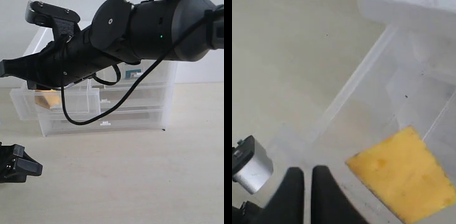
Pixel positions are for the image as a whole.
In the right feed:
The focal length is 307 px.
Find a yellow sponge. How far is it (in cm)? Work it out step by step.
Pixel: (403, 182)
Edges: (377, 197), (435, 157)
Size in pixels = sqrt((435 - 377)^2 + (197 - 157)^2) = 70 px
Physical size ≈ 3.4 cm
Distance from the camera = focal length * physical size / size in pixels = 307 * 3.4 / 70 = 14.9 cm
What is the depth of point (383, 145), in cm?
14.7
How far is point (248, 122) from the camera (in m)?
0.469
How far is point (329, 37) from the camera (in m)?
0.498
